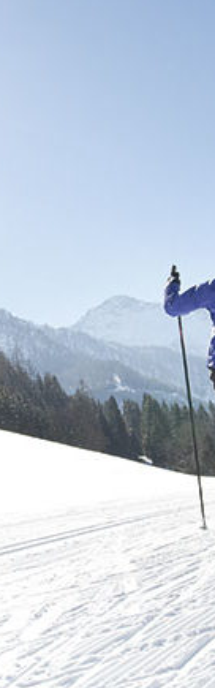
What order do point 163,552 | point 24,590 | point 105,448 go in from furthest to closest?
point 105,448 → point 163,552 → point 24,590

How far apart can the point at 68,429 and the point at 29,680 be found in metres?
70.3

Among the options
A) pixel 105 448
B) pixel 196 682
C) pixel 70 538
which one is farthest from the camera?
pixel 105 448

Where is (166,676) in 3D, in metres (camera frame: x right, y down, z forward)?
(0.20, 1.14, 1.98)

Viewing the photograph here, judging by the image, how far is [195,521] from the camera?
17.9ft

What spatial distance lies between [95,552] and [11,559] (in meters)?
0.65

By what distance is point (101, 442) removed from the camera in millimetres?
68896

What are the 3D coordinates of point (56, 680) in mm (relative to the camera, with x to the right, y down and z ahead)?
(-180, 1191, 2043)

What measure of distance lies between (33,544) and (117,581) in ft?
5.69

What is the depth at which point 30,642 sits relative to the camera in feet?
8.10

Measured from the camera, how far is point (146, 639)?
2361 millimetres

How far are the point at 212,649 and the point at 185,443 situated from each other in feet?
220

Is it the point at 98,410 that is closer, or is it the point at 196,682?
the point at 196,682

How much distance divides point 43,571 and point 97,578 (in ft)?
1.68

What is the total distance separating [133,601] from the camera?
2.95 metres

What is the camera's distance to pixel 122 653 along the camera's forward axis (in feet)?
7.32

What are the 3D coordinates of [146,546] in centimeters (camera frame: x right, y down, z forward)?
(29, 154, 440)

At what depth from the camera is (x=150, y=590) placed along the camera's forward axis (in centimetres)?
312

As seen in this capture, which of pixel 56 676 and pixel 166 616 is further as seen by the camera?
pixel 166 616

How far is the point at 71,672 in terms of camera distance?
2.10m

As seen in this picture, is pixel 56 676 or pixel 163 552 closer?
pixel 56 676

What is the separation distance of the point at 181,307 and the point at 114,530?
6.87 ft

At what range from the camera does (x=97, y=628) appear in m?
2.57
